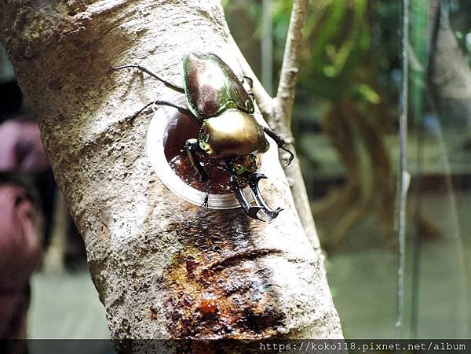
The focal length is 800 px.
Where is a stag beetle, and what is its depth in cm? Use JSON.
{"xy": [223, 125], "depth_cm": 22.3}
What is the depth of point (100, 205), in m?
0.239
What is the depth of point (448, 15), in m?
0.320
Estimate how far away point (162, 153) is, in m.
0.232
